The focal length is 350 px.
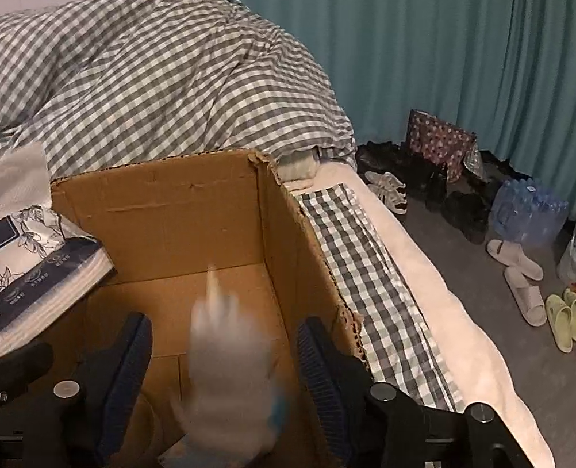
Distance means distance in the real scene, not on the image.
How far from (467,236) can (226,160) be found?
53.56 inches

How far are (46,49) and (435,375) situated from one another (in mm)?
594

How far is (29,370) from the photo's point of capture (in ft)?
0.358

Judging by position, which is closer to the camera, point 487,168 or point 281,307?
point 281,307

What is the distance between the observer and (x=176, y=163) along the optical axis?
290 mm

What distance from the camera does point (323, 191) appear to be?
19.06 inches

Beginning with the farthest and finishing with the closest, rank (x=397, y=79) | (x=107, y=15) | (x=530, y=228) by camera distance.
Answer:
1. (x=397, y=79)
2. (x=530, y=228)
3. (x=107, y=15)

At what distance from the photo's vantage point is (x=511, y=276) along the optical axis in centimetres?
118.8

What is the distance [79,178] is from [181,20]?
31.1 centimetres

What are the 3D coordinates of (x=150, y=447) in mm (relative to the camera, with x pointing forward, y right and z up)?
(234, -103, -174)

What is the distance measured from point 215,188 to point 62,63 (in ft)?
1.044

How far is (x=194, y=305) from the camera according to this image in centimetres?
34.8

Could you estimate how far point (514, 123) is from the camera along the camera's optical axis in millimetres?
1712

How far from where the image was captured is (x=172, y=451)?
217mm

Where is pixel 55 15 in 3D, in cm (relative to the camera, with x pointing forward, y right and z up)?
(35.1, -31.3, 31.6)

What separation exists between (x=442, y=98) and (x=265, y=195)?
1.764 meters

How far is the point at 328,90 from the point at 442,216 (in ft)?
3.500

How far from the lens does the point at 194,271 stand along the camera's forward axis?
0.379m

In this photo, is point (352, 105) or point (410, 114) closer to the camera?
point (352, 105)

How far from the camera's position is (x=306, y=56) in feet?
1.993

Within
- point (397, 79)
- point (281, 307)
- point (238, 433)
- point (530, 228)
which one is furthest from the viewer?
point (397, 79)

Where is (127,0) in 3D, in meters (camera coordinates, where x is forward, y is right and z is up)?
(0.416, -0.229, 0.362)

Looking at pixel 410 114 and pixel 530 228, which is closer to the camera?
pixel 530 228
